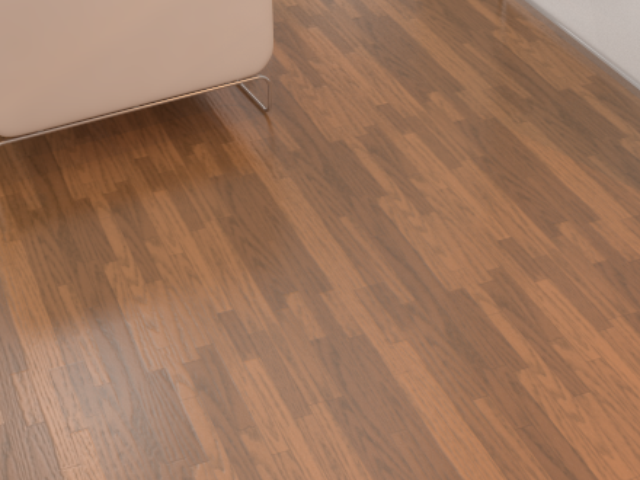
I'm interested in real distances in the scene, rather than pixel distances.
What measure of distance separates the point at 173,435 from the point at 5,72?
1.23 metres

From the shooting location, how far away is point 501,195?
3696mm

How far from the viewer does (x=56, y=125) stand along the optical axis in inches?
146

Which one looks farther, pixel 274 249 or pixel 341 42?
pixel 341 42

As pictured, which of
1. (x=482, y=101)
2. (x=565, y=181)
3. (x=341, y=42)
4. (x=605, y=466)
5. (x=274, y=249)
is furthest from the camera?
(x=341, y=42)

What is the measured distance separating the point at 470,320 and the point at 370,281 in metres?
0.29

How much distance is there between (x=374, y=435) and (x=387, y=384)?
17 cm

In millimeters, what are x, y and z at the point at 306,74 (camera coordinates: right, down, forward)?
(-47, -553, 4296)

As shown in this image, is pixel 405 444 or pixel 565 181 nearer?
pixel 405 444

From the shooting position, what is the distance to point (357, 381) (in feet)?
10.1

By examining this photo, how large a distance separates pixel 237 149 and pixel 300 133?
210mm

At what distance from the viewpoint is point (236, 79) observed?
12.9 feet

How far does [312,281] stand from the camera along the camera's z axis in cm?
339

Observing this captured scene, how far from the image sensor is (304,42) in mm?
4486

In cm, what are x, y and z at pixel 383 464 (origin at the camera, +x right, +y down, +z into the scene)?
(14, 49, 285)

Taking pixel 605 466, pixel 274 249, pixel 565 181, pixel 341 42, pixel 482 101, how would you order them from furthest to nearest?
pixel 341 42 → pixel 482 101 → pixel 565 181 → pixel 274 249 → pixel 605 466

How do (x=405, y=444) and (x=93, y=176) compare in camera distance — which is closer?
(x=405, y=444)

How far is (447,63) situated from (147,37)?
3.72ft

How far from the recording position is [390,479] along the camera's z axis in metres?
2.82

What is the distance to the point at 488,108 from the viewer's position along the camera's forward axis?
4096 millimetres

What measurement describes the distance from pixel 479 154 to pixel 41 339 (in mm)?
1438

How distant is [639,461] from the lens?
2.85m

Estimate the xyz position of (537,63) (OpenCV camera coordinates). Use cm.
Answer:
(73, -59, 434)
